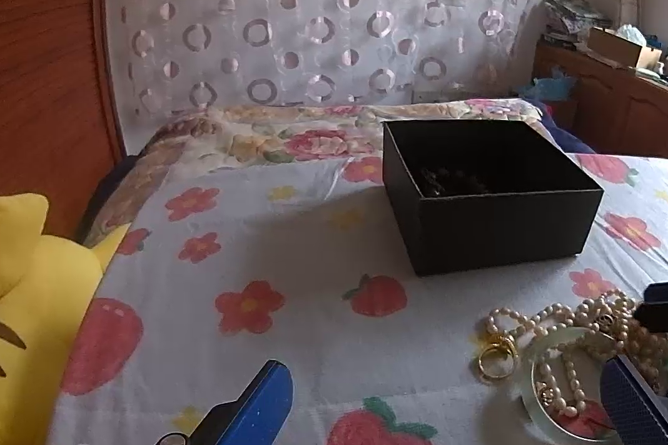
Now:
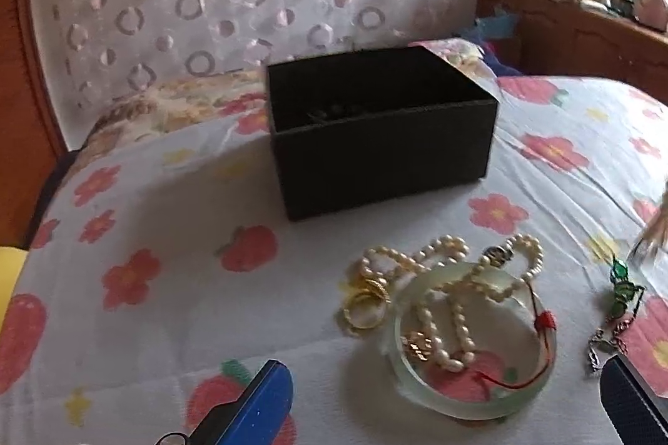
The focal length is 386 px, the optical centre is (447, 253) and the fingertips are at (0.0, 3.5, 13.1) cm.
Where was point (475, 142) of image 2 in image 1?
[579, 224]
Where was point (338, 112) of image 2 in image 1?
[445, 175]
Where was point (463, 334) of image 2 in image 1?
[576, 386]
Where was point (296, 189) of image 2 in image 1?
[432, 249]
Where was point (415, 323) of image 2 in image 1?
[537, 375]
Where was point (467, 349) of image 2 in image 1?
[579, 398]
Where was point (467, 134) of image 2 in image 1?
[575, 217]
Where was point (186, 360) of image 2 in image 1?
[322, 393]
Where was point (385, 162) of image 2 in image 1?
[508, 234]
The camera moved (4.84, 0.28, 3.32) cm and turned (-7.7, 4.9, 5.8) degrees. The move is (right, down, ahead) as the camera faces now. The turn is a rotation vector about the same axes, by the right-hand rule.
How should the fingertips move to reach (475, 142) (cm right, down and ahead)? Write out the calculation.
In image 1: (579, 224)
Lens distortion: too large to triangulate
Estimated depth: about 21.9 cm
Right of the camera: about 1.6 cm
Down from the camera: about -6.5 cm
From the fingertips = (right, down, depth) - fingertips = (1.6, -6.5, 21.9) - (0.0, 3.5, 13.1) = (1.6, -10.0, 8.8) cm
Between the fingers? no
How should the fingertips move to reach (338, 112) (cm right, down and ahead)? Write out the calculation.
In image 1: (445, 175)
Lens distortion: too large to triangulate
Estimated depth: about 28.3 cm
Right of the camera: about -8.7 cm
Down from the camera: about -11.2 cm
From the fingertips = (right, down, depth) - fingertips = (-8.7, -11.2, 28.3) - (0.0, 3.5, 13.1) = (-8.7, -14.7, 15.2) cm
Between the fingers? no
